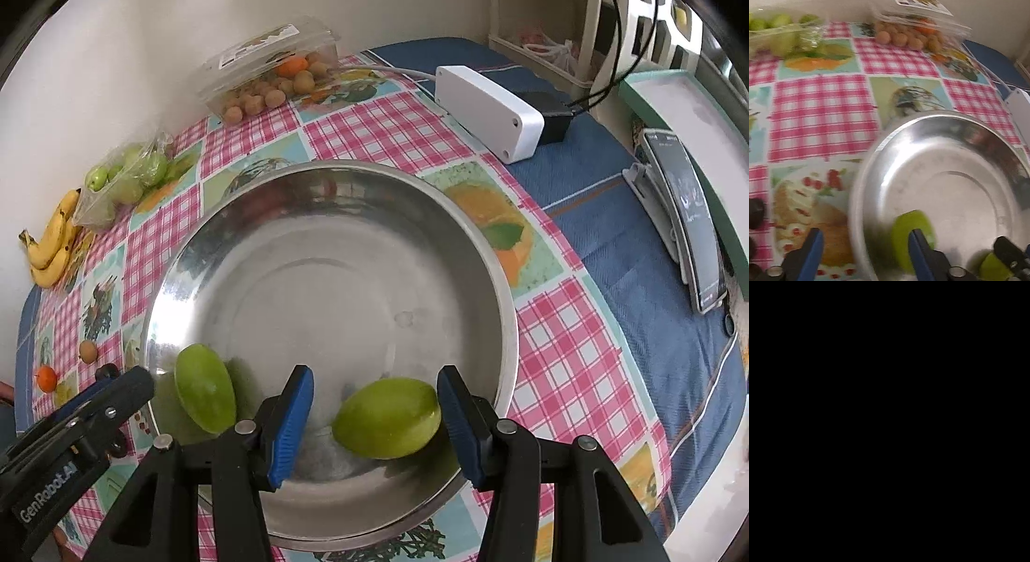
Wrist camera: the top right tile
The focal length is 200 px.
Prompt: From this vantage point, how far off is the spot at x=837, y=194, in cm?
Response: The spot at x=837, y=194 sits about 17.5 centimetres away.

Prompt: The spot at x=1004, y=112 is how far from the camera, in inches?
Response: 12.4 inches.

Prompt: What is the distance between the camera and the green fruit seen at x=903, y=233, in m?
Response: 0.143 metres from the camera.

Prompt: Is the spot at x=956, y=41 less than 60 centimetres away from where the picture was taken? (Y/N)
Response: Y.

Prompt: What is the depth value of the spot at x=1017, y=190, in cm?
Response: That's 21.6 centimetres.

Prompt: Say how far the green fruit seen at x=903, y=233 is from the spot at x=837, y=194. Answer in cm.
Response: Just about 7.0 centimetres.

